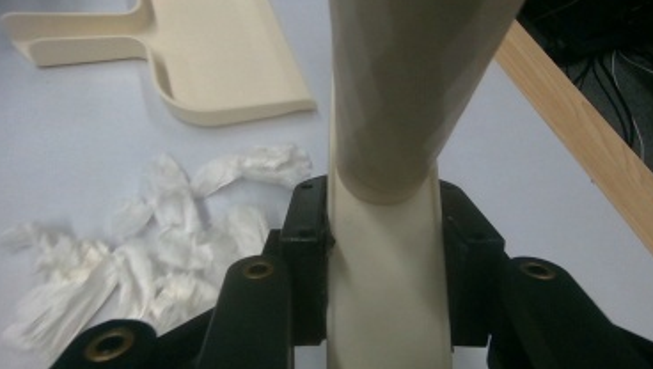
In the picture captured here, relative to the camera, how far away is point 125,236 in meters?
0.211

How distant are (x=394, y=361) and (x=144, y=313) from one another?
159 mm

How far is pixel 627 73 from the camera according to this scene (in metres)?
1.519

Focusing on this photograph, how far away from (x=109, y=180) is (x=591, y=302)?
0.780 feet

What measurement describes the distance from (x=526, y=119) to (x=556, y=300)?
0.967ft

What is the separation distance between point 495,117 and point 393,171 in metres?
0.272

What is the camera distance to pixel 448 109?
0.191 feet

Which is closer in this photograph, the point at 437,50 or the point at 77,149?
the point at 437,50

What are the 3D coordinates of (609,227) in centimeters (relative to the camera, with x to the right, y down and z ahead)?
(20.7, 3.2, 27.4)

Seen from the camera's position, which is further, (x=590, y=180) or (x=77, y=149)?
(x=590, y=180)

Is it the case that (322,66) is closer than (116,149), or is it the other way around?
(116,149)

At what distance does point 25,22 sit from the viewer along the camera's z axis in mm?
253

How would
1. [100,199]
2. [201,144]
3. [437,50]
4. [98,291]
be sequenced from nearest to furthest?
1. [437,50]
2. [98,291]
3. [100,199]
4. [201,144]

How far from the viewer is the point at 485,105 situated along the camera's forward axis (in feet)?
1.038

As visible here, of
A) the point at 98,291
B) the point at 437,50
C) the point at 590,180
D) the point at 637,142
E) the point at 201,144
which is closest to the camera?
the point at 437,50

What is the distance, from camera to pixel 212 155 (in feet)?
0.810

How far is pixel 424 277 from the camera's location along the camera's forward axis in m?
0.082

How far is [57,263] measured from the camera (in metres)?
0.198

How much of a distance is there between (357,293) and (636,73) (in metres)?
1.972

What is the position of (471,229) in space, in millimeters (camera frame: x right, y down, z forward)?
(30, 9, 80)

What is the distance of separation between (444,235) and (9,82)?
0.289m

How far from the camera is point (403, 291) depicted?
3.19 inches

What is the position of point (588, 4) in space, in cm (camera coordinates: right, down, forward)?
(90.7, -62.4, 130.8)
